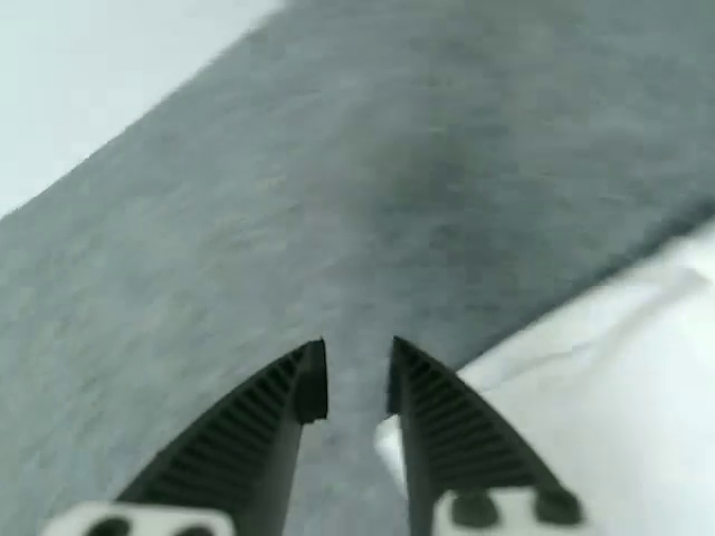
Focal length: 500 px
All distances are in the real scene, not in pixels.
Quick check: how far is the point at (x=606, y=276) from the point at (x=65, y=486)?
295 mm
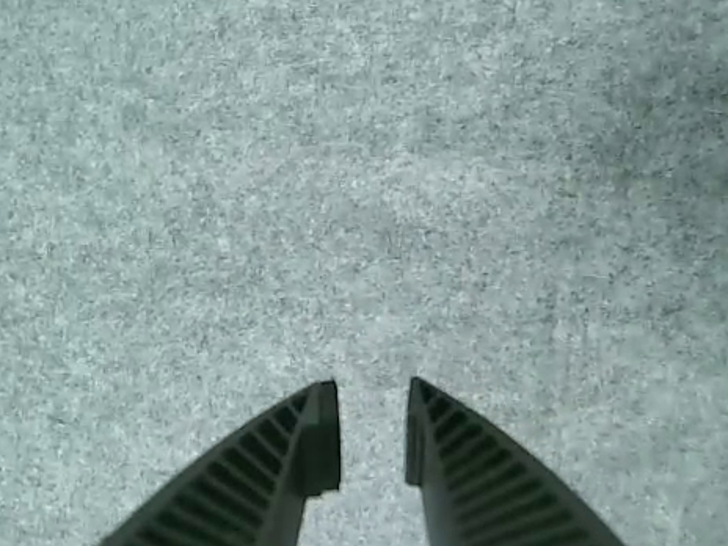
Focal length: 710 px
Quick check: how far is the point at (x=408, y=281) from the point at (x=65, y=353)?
162 mm
